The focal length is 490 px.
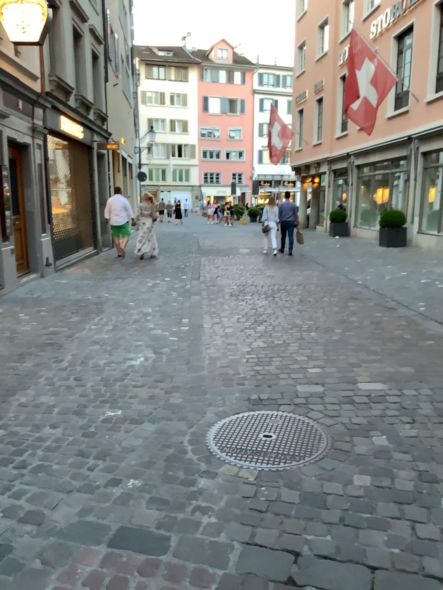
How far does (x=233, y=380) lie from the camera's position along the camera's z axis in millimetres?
3826

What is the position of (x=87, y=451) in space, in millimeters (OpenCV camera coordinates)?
(-733, 901, 2689)

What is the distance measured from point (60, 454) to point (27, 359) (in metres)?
1.77

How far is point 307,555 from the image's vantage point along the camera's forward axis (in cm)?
187

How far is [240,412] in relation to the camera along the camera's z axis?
322cm

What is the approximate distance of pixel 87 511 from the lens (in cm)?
218

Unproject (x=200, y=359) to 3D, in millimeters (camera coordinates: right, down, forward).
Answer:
(-177, 634, 4348)

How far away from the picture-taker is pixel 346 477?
7.93 feet

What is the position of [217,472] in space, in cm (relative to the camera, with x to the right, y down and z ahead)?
(-2, 94, 248)

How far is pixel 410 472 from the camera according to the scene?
2453mm

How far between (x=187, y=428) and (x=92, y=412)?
66cm

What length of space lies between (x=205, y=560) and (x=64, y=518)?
2.24ft

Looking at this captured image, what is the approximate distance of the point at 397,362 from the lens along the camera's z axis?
4.15m

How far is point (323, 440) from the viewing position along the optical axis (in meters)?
2.80

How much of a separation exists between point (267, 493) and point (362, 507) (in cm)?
43

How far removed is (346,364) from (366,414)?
39.3 inches

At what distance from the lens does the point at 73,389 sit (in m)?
3.56
